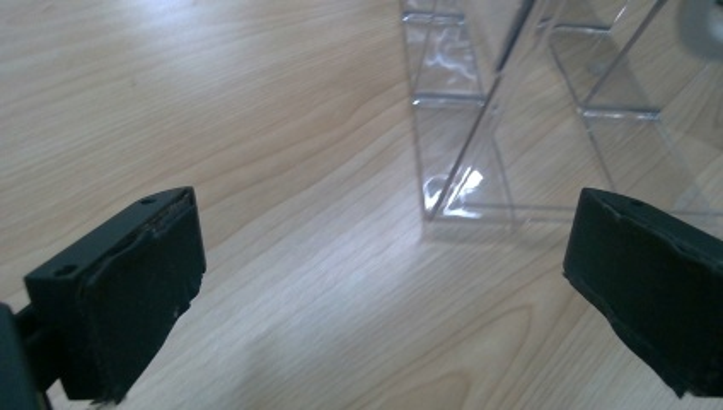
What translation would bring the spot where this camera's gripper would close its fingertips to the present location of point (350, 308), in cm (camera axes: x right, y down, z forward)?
(-0.9, 4.5, 3.6)

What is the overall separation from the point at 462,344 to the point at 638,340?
7.7cm

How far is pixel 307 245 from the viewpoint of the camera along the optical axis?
156mm

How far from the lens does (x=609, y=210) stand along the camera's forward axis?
7.5 centimetres

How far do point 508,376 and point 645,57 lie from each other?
9.41 inches

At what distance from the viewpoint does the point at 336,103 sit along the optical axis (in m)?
0.201

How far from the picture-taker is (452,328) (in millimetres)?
143

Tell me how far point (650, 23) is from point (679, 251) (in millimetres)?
298

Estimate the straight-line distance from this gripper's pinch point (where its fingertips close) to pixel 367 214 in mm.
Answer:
59

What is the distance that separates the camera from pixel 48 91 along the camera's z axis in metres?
0.189

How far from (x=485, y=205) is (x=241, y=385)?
12.6cm

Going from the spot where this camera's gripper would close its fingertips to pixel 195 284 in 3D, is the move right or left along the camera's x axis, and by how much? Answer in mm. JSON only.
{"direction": "left", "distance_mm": 42}

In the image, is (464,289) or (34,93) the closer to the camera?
(464,289)

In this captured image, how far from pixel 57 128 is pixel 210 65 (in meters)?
0.081

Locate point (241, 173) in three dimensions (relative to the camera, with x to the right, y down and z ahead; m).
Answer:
(-0.056, -0.015, 0.172)

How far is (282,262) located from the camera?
0.152 meters

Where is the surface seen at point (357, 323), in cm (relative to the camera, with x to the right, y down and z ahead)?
(-0.2, 4.5, 14.1)

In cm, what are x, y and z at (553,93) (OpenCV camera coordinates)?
(11.5, -6.7, 22.0)

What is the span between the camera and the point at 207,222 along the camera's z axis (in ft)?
0.517

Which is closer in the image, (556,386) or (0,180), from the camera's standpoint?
(556,386)

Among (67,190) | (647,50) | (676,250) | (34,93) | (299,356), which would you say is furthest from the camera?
(647,50)

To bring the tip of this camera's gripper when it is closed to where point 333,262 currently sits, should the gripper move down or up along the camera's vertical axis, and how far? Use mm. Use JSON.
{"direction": "down", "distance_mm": 28}

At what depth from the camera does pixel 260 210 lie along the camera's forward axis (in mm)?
163

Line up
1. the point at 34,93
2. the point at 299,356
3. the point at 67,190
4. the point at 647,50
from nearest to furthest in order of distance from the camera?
the point at 299,356, the point at 67,190, the point at 34,93, the point at 647,50

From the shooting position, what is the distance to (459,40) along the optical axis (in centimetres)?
23.9

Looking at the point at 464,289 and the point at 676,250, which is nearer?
the point at 676,250

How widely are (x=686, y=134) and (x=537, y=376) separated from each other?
17.6 cm
